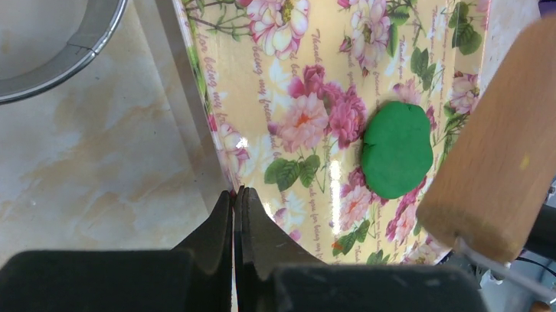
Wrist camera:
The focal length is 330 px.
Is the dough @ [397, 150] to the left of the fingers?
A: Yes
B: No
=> B
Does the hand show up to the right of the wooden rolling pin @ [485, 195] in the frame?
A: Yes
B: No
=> B
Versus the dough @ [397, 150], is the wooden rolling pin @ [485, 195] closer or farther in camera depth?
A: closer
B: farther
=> A
